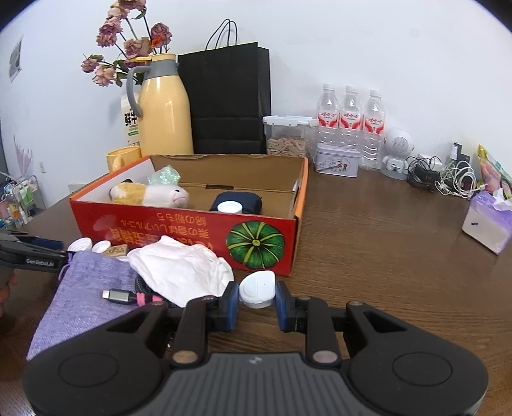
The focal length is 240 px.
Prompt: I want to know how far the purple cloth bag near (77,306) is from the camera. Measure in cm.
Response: approx. 14.4 centimetres

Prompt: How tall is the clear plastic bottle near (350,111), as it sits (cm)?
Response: approx. 21.7 centimetres

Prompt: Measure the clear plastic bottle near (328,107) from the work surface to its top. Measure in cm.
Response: approx. 21.4 centimetres

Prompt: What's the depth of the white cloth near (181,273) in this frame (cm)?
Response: approx. 20.5 centimetres

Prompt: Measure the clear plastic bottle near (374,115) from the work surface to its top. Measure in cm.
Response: approx. 21.6 centimetres

